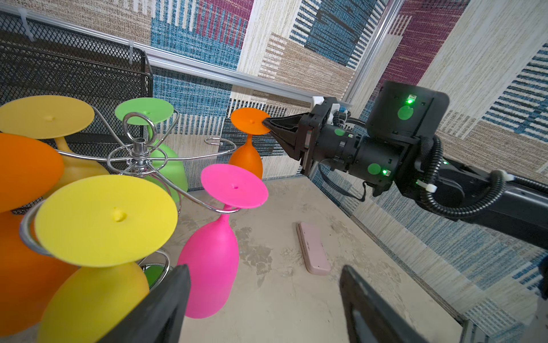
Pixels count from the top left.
Which sits closer to the camera, pixel (318, 61) or pixel (153, 32), in this frame?

Pixel (153, 32)

how far is it pixel (100, 233) to the small pink block seen at (312, 249)
Report lengths in mm.

567 mm

what depth is pixel (346, 42) at
Report lengths in mm.

683 mm

need distance pixel (357, 165) to pixel (354, 153)
Report lengths in mm.

15 mm

Is it more than 350 mm from the camera to the small pink block seen at (312, 249)? Write 1 for yes and 0 for no.

1

As seen in the photo, which lies farther from the camera: pixel (100, 233) or pixel (459, 211)?

Pixel (459, 211)

